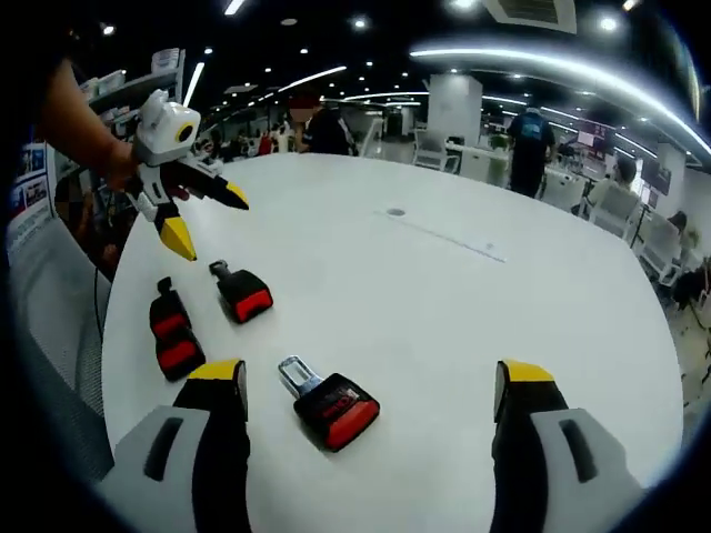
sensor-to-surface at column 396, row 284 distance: 30.0 cm
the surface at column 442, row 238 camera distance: 41.5 cm
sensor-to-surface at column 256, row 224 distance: 47.2 cm
